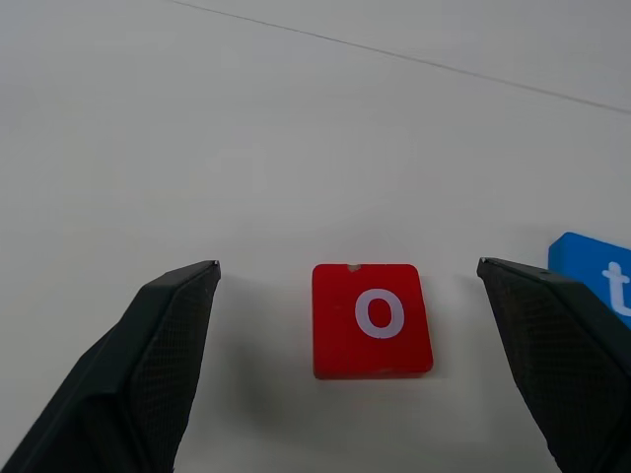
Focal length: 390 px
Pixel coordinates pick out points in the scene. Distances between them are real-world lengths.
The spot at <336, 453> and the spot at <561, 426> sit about 2.2 inches from each other.
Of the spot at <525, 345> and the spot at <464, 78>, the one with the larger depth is the spot at <464, 78>.
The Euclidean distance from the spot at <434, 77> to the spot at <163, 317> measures 7.1 inches.
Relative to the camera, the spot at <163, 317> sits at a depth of 2.6 inches.
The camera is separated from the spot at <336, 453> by 4.0 inches.
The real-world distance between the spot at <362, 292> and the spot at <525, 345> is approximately 1.7 inches.
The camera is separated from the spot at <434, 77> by 7.7 inches.
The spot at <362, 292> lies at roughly 4.4 inches from the camera.
